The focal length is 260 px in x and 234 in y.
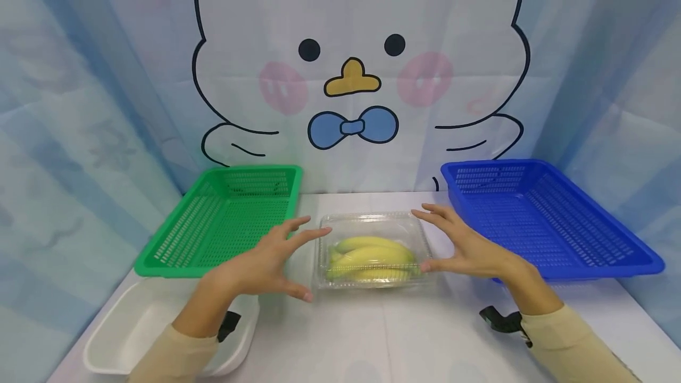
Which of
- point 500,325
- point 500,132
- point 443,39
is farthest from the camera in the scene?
point 500,132

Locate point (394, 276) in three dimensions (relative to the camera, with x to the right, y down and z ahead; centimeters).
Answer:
(10.8, 17.8, 50.2)

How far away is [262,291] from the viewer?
0.356 metres

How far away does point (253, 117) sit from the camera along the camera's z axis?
0.611 meters

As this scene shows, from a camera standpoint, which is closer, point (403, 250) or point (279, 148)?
point (403, 250)

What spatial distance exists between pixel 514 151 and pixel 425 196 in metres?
0.247

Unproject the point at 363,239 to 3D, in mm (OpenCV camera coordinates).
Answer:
(54, 107, 544)

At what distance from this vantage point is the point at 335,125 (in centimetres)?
60.9

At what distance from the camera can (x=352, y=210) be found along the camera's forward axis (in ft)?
2.241

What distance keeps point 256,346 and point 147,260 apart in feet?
0.860

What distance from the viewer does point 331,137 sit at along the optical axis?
622 mm

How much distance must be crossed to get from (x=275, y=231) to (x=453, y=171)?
1.581 feet

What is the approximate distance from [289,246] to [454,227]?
0.268 meters

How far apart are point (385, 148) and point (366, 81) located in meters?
0.180

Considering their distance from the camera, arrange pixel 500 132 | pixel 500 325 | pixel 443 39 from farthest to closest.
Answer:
pixel 500 132, pixel 443 39, pixel 500 325

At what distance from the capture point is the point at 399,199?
71.9cm

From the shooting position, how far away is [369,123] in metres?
0.625

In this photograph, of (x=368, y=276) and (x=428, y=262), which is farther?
(x=368, y=276)

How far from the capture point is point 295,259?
0.578m

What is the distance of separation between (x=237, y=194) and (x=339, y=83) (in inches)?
16.99

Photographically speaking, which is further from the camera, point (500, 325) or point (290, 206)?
point (290, 206)

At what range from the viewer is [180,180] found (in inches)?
28.22

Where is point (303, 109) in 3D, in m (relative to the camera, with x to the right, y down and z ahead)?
(-0.077, -0.206, 0.568)
